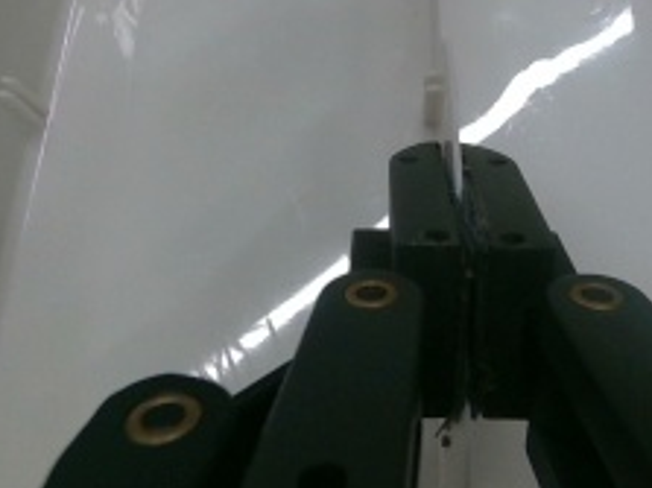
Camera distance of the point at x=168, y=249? ~176 millimeters
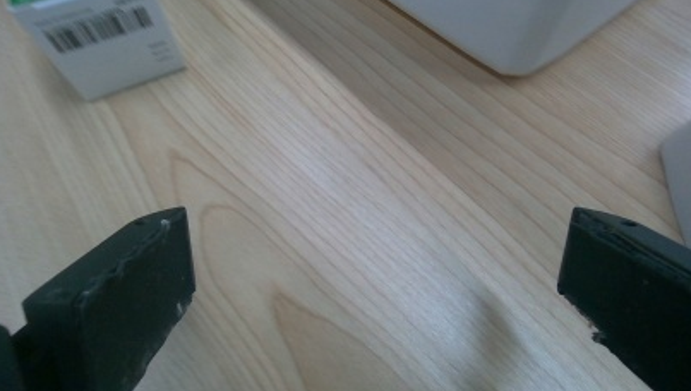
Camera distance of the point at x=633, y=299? ~67 millimeters
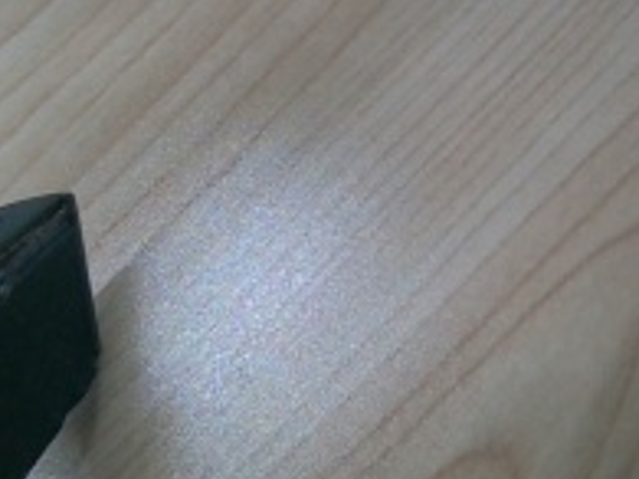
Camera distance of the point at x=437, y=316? ~100 millimeters
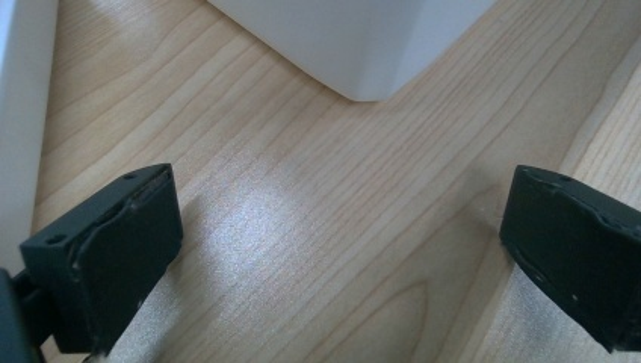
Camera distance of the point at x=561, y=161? ~109 millimeters
